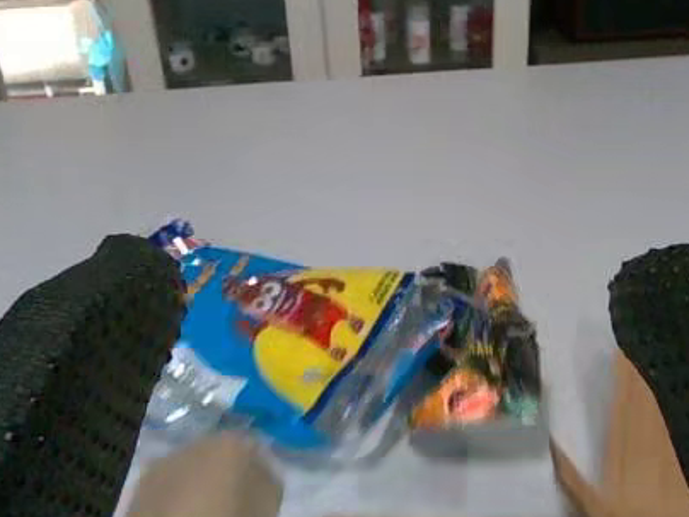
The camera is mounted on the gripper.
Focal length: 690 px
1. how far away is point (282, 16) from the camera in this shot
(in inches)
44.6 in from the camera.
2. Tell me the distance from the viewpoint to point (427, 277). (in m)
Around 0.324 m.
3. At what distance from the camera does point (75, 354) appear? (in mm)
About 73 mm.
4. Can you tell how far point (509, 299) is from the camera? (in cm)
27.0 cm, roughly.
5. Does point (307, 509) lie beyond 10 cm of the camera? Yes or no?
Yes
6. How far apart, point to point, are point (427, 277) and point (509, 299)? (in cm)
About 6.0 cm apart.
